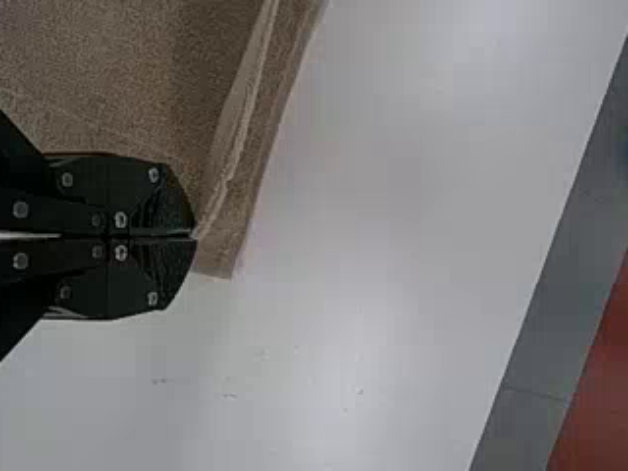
Q1. Depth reading at pixel (283, 436)?
1. 209 mm
2. 535 mm
3. 131 mm
4. 335 mm
A1. 4. 335 mm

Q2. What depth would a depth sensor at the camera report for pixel (252, 373)?
1. 612 mm
2. 317 mm
A2. 2. 317 mm

Q3. Range to pixel (393, 91)?
1. 464 mm
2. 326 mm
A3. 2. 326 mm

Q4. Compute the depth of pixel (30, 83) in camera coordinates.
1. 348 mm
2. 241 mm
A4. 2. 241 mm

Q5. Tell me how far into the scene pixel (479, 389) sits, measured from the camera.
1. 755 mm
2. 408 mm
A5. 2. 408 mm

Q6. How far off is pixel (471, 260) from whoever took this picture?
1. 259 mm
2. 381 mm
A6. 2. 381 mm

